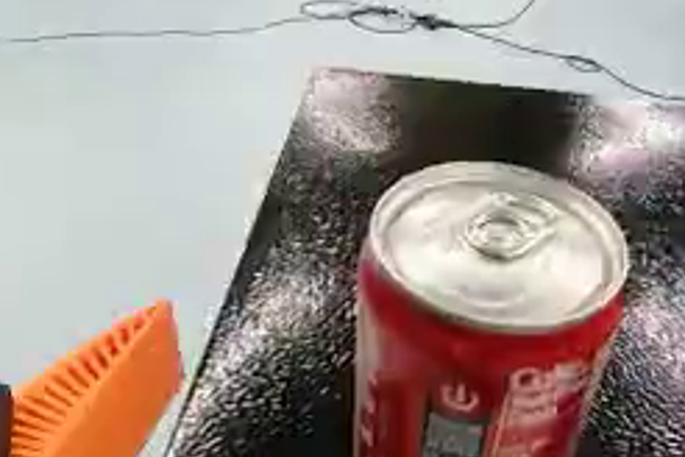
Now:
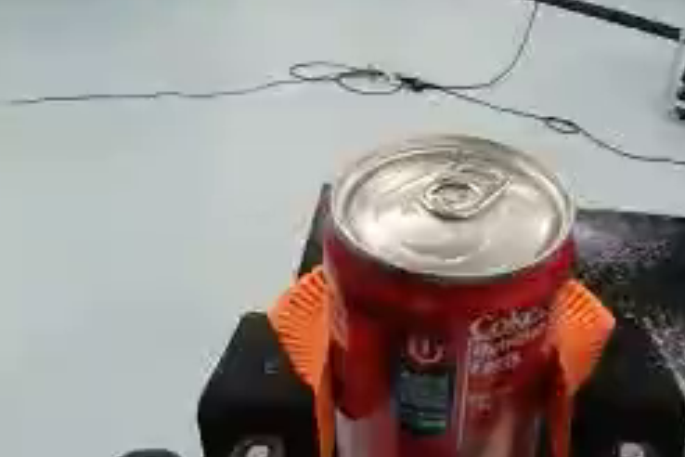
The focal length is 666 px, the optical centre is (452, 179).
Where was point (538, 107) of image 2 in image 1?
[559, 45]
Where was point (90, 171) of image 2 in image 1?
[96, 108]
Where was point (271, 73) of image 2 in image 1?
[281, 11]
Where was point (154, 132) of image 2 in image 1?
[161, 70]
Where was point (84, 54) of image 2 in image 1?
out of view
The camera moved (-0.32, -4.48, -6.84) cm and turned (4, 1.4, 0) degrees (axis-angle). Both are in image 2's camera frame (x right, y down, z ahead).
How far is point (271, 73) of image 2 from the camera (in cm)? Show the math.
Match in image 1: (281, 11)
Lens distortion: small
With the camera's turn undone = (281, 11) rotated by (-4, -1.4, 0) degrees = (266, 59)
Disparity in y = 59 - 73 = -14 px
Pixels from centre = 59 - 179 = -120 px
Depth = (focal length * move down - pixels from centre * move ahead) / disparity = (666 * (-4.48) - (-120) * (-6.84)) / (-14) = (-2983.68 - 820.8) / (-14) = -3804.48 / (-14) = 271.7 cm
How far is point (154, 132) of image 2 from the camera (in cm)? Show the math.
Match in image 1: (161, 70)
Lens distortion: small
With the camera's turn undone = (161, 70) rotated by (-4, -1.4, 0) degrees = (144, 116)
Disparity in y = 116 - 132 = -16 px
Pixels from centre = 116 - 179 = -63 px
Depth = (focal length * move down - pixels from centre * move ahead) / disparity = (666 * (-4.48) - (-63) * (-6.84)) / (-16) = (-2983.68 - 430.92) / (-16) = -3414.6 / (-16) = 213.4 cm
